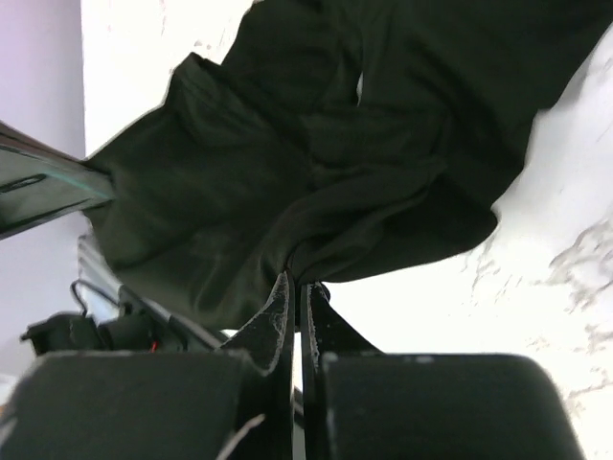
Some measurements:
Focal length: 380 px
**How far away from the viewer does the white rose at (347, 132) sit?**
This image doesn't seem to have a white rose in it.

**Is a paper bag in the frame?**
nope

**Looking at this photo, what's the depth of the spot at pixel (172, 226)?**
The camera is 24.0 centimetres from the spot at pixel (172, 226).

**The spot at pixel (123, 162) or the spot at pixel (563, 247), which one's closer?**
Should be the spot at pixel (563, 247).

